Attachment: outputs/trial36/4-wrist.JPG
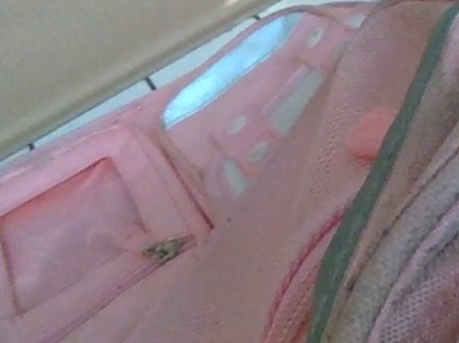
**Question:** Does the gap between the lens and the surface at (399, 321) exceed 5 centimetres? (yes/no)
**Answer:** Yes

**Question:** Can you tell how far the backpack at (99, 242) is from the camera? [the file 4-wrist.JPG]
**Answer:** 34.7 centimetres, roughly.

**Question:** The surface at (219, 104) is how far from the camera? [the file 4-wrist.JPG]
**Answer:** Roughly 37.6 centimetres from the viewpoint.

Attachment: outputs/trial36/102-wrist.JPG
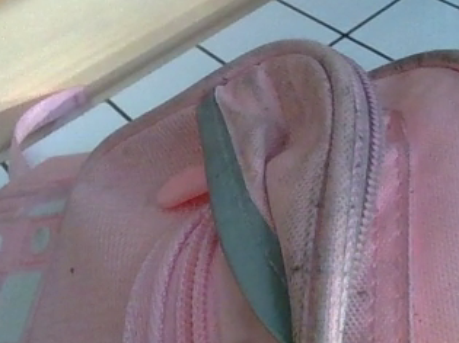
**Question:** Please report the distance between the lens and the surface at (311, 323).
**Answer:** It's about 8.3 centimetres away.

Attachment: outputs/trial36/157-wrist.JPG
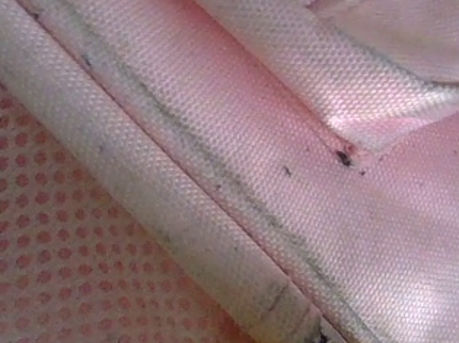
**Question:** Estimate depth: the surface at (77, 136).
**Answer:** Roughly 9.8 centimetres.

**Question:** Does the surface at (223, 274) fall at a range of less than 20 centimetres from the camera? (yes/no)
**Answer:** Yes

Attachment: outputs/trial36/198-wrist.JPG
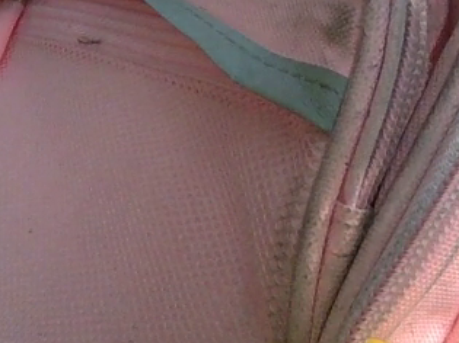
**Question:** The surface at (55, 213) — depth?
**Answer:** 16.8 centimetres or so.

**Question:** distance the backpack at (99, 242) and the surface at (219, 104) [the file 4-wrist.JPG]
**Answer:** Close to 11.3 centimetres.

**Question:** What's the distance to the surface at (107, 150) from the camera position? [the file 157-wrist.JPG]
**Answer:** The depth is 9.9 centimetres.

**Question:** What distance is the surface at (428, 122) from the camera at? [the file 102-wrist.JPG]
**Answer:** About 11.9 centimetres from the camera.

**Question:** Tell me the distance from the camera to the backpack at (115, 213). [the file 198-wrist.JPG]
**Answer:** The camera is 15.4 centimetres from the backpack at (115, 213).

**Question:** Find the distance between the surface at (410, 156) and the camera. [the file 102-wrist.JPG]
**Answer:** About 11.5 centimetres from the camera.

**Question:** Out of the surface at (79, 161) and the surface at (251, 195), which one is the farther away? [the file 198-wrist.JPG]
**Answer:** The surface at (79, 161) sits farther back.

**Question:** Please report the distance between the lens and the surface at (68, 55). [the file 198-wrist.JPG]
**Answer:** Looks like 19.7 centimetres.

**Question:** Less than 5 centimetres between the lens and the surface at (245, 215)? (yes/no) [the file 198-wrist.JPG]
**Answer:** No

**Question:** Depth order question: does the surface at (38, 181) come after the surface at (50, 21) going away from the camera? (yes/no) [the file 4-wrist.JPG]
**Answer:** No

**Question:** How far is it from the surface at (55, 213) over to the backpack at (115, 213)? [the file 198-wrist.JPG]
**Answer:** Around 2.4 centimetres, point to point.

